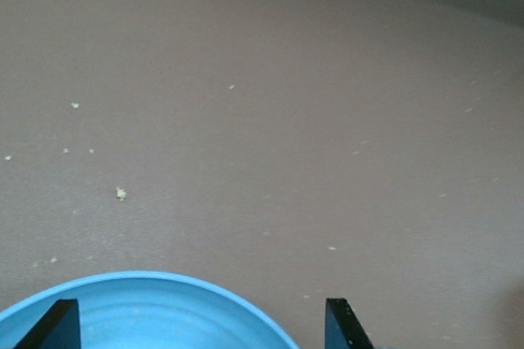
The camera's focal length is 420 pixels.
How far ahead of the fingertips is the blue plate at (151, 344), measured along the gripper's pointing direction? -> 0.019 meters
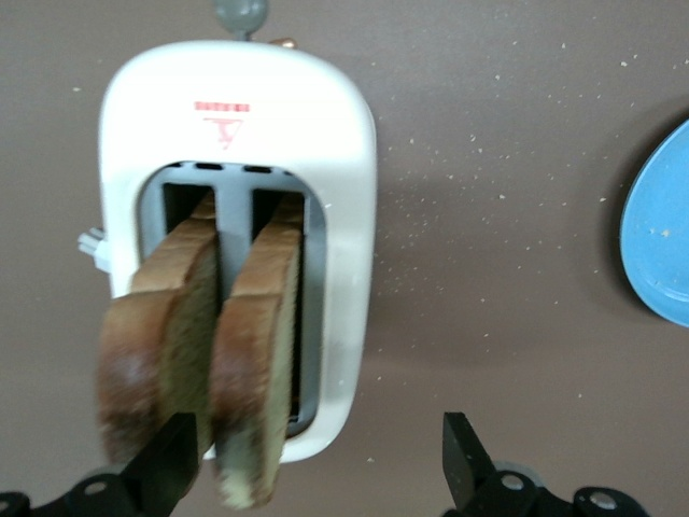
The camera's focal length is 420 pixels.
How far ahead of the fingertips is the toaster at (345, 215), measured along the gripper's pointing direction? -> 0.032 meters
